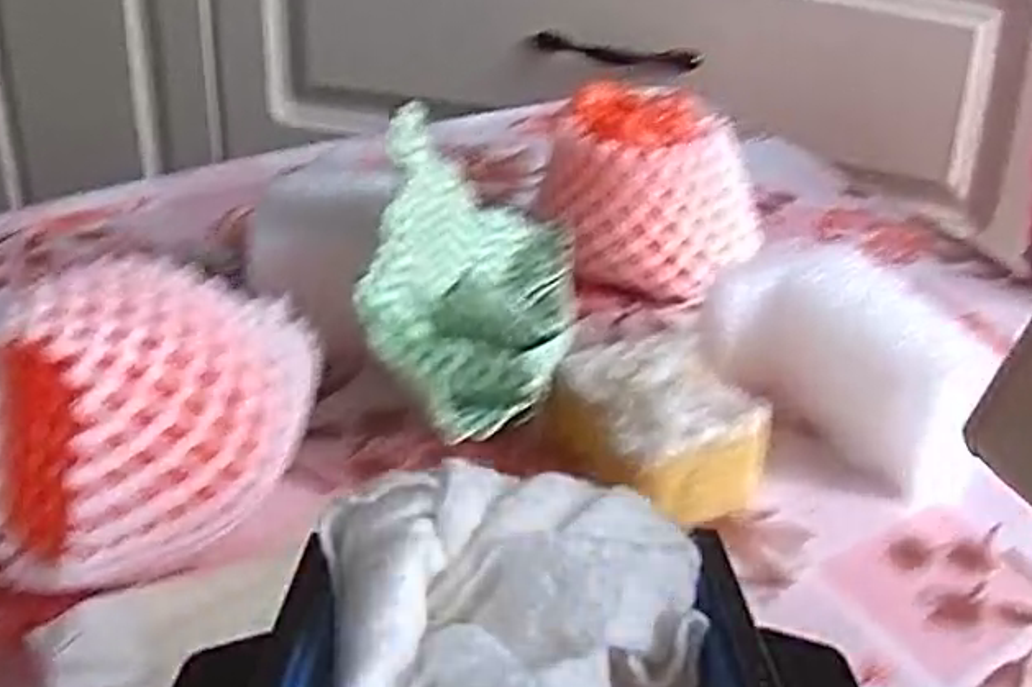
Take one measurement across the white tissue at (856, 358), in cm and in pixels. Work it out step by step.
Actual size ~ 5.9 cm
Endpoints: (809, 427), (908, 284)
Size in pixels = sqrt((908 - 809)**2 + (427 - 284)**2) = 174 px
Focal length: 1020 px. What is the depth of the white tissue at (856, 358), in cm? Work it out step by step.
Depth = focal length * actual size / size in pixels = 1020 * 5.9 / 174 = 34.6 cm
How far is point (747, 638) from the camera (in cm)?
9.5
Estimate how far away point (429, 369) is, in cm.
30.3
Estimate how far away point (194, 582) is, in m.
0.242
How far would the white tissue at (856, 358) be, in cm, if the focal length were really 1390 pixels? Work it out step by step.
Depth = focal length * actual size / size in pixels = 1390 * 5.9 / 174 = 47.1 cm
